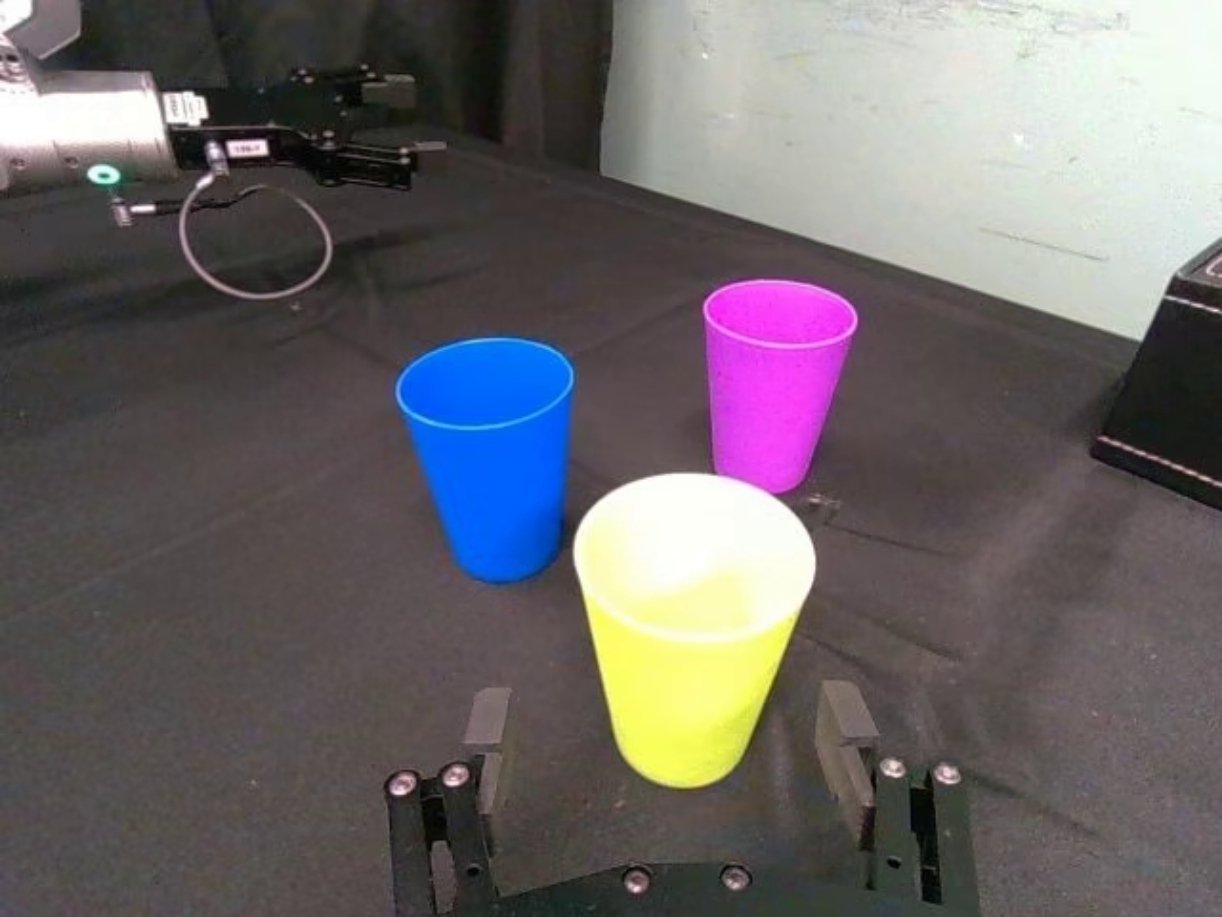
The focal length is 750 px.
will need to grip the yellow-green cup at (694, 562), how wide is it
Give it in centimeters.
5.5
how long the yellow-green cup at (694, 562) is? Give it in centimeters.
9.0
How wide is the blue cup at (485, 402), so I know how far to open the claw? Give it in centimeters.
5.3
